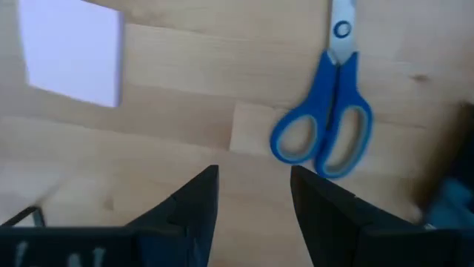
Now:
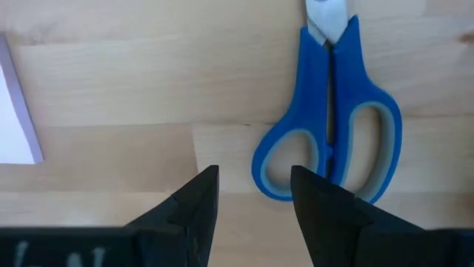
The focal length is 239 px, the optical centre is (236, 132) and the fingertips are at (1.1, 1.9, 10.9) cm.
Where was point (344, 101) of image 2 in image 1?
[340, 102]
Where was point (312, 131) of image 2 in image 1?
[316, 118]
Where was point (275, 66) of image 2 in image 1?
[300, 71]
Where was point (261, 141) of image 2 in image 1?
[281, 120]
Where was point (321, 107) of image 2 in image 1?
[325, 103]
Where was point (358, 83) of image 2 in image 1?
[351, 93]
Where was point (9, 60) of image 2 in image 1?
[121, 31]
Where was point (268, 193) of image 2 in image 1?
[280, 157]
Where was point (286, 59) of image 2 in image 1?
[309, 69]
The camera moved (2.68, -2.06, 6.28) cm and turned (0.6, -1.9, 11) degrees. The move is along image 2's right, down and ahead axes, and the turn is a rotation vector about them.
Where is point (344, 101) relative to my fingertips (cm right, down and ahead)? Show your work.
Match in image 1: (340, 102)
Lens distortion: small
Without the rotation = (340, 102) rotated by (-0.6, 1.9, -11) degrees = (342, 84)
Shift in y = 84 - 101 = -17 px
Pixels from centre = 84 - 132 = -48 px
Depth = (focal length × move down - pixels from centre × move ahead) / shift = (239 × (-2.06) - (-48) × 6.28) / (-17) = (-492.34 - (-301.44)) / (-17) = -190.9 / (-17) = 11.2 cm
Right of the camera = (x - centre x) × depth / focal length = (344 - 236) × 11.2 / 239 = 5.1 cm
Down from the camera = (y - centre y) × depth / focal length = (101 - 132) × 11.2 / 239 = -1.5 cm
From the fingertips = (right, down, depth) - fingertips = (5.1, -1.5, 11.2) - (1.1, 1.9, 10.9) = (4.0, -3.4, 0.3) cm
If I closed now, would that point be between the fingertips? no
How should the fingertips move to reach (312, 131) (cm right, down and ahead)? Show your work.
Match in image 1: (316, 118)
Lens distortion: small
Without the rotation = (316, 118) rotated by (-0.6, 1.9, -11) degrees = (321, 104)
Shift in y = 104 - 131 = -27 px
Pixels from centre = 104 - 132 = -28 px
Depth = (focal length × move down - pixels from centre × move ahead) / shift = (239 × (-2.06) - (-28) × 6.28) / (-27) = (-492.34 - (-175.84)) / (-27) = -316.5 / (-27) = 11.7 cm
Right of the camera = (x - centre x) × depth / focal length = (312 - 236) × 11.7 / 239 = 3.7 cm
Down from the camera = (y - centre y) × depth / focal length = (131 - 132) × 11.7 / 239 = 0.0 cm
From the fingertips = (right, down, depth) - fingertips = (3.7, 0.0, 11.7) - (1.1, 1.9, 10.9) = (2.6, -1.9, 0.8) cm
If I closed now, would that point be between the fingertips? maybe
